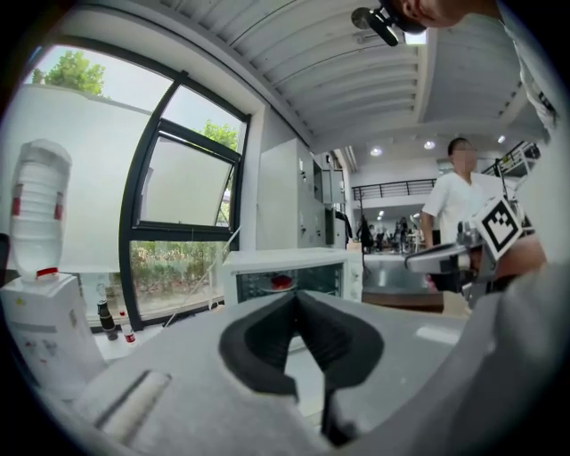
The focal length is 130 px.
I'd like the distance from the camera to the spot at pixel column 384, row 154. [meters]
5.29 m.
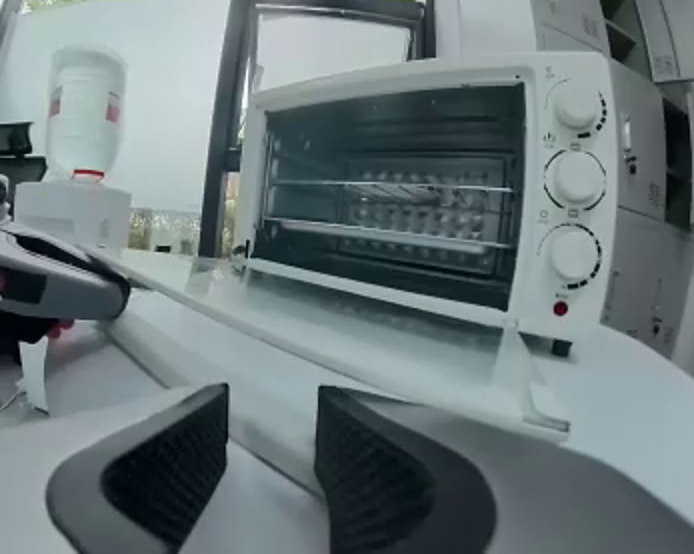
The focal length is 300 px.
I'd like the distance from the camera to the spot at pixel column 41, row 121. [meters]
0.98 m.
